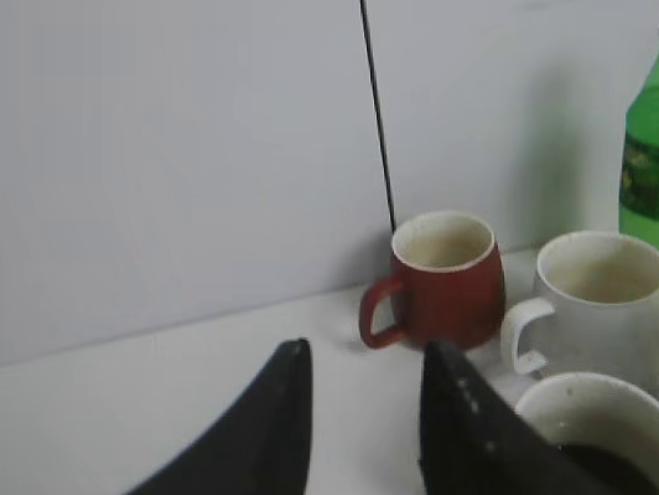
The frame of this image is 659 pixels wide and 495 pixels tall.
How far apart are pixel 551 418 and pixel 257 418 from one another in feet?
0.97

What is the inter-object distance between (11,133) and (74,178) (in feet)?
0.17

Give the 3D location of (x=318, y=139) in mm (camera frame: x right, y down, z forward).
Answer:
(-8, -85, 480)

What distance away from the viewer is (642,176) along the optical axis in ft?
1.35

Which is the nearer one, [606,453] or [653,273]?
[606,453]

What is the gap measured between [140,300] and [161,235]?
0.07 metres

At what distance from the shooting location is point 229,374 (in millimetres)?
497

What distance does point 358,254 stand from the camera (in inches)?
21.46

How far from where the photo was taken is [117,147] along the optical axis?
45.9 centimetres

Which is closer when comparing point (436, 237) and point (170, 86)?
point (170, 86)

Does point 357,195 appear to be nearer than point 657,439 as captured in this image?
No

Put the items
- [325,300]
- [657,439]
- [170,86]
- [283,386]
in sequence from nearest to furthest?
[283,386] → [657,439] → [170,86] → [325,300]

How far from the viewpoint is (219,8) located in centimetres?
41.6

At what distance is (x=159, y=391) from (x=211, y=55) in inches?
10.33

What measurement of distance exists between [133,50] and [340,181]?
0.603 feet

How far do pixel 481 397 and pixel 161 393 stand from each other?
437 millimetres

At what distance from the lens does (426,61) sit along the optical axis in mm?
459

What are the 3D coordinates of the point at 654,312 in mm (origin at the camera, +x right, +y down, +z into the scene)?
(202, 40, 377)

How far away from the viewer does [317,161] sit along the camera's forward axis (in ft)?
1.61

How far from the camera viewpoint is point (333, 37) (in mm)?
438

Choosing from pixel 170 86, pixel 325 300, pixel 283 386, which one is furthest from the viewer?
pixel 325 300

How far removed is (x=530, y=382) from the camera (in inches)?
17.25

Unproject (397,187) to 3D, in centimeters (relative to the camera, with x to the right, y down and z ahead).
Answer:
(5.8, -5.1, 51.7)
